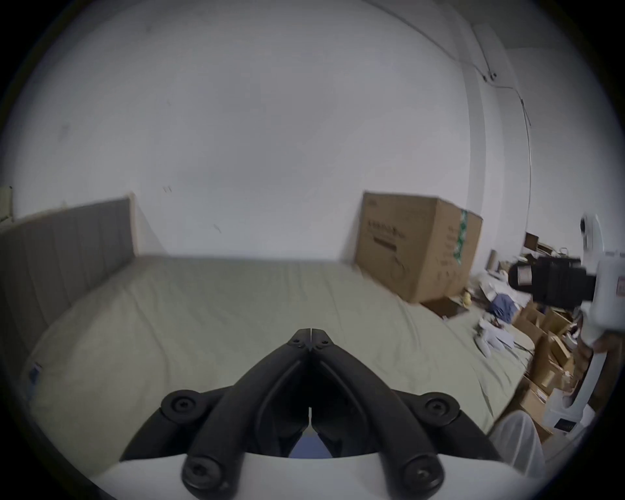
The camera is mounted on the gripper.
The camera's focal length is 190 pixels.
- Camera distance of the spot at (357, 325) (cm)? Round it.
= 58
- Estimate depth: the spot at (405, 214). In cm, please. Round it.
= 84
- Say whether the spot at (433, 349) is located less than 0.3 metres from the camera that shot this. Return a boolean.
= False
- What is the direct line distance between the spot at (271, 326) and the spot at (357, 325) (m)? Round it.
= 0.28
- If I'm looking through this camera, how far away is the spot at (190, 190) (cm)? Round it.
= 88
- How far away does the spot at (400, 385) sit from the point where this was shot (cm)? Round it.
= 34
